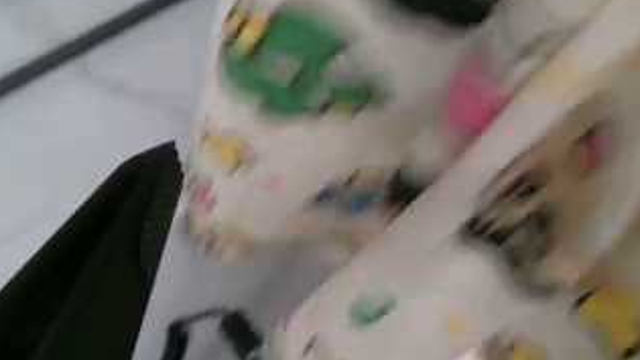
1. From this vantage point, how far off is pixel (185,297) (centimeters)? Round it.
Roughly 74 cm
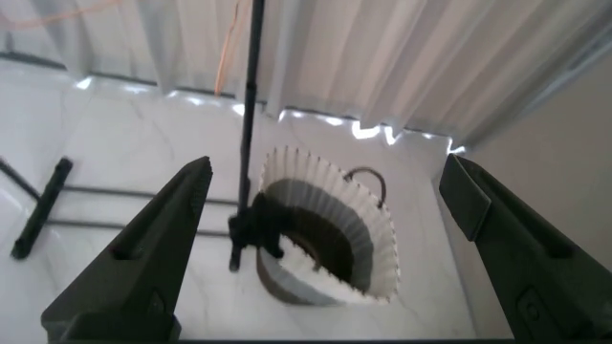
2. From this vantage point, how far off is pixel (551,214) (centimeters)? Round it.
Roughly 104 cm
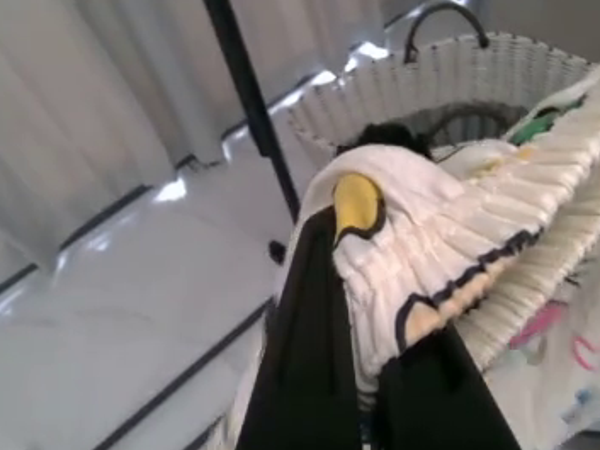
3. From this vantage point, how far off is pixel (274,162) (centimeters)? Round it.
Roughly 92 cm
